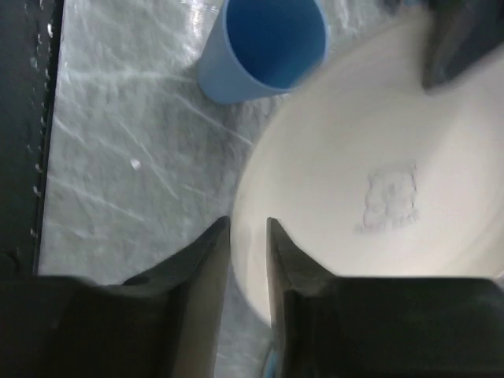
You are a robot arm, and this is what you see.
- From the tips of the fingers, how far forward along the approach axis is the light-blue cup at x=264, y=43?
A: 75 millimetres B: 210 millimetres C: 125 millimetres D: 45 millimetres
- B
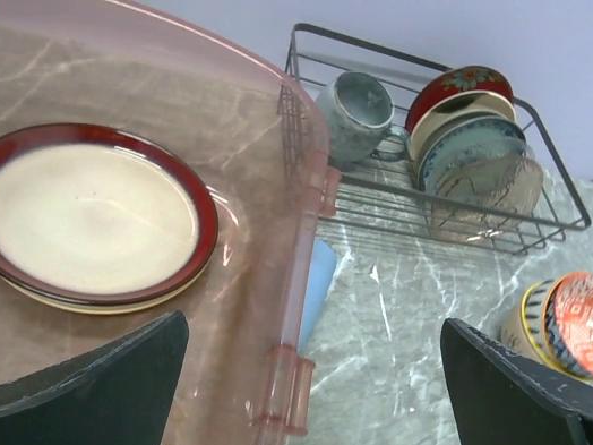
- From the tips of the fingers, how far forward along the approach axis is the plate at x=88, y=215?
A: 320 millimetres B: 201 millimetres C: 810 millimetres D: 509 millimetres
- B
